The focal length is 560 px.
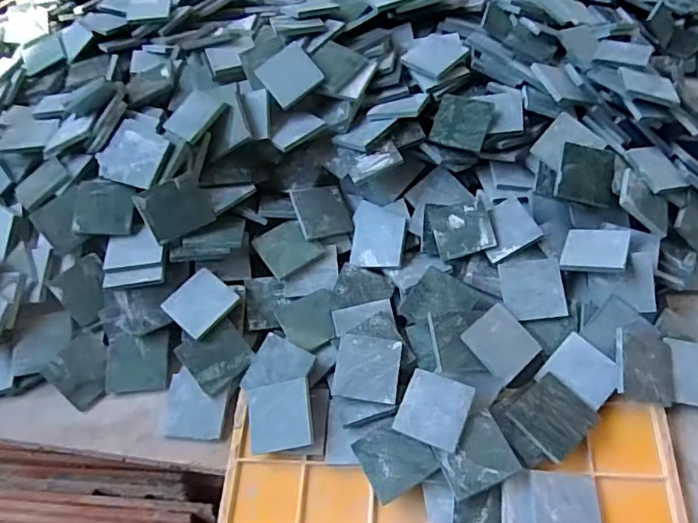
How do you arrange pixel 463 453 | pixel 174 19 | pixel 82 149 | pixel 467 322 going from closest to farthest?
pixel 463 453 → pixel 467 322 → pixel 82 149 → pixel 174 19

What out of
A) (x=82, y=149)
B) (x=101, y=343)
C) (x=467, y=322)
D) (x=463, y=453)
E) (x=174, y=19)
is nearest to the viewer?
(x=463, y=453)

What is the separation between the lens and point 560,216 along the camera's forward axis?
48.8cm

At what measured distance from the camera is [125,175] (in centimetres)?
50.1

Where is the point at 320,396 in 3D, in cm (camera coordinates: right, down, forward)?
(-2.2, 10.7, 44.4)

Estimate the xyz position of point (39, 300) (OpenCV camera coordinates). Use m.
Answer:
(-0.266, 0.033, 0.492)

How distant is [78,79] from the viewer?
63.2 centimetres

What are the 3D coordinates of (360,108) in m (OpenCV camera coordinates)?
(0.011, -0.144, 0.519)

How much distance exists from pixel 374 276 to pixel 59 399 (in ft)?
0.928

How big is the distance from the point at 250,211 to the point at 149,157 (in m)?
0.099

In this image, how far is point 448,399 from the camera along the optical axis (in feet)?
1.333

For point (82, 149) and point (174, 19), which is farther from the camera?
point (174, 19)

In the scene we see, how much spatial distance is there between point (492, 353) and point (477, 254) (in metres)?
0.095

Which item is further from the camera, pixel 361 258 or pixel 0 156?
pixel 0 156

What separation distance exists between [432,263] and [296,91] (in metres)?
0.203

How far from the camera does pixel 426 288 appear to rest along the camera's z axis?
18.05 inches

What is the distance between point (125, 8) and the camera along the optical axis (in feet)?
2.138

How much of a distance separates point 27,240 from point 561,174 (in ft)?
1.567

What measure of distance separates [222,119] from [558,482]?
0.407 m

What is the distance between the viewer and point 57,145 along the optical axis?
54.1 centimetres

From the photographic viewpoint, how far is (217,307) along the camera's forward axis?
0.476m

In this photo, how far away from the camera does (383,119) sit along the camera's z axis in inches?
19.99

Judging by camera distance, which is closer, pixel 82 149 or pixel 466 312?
pixel 466 312
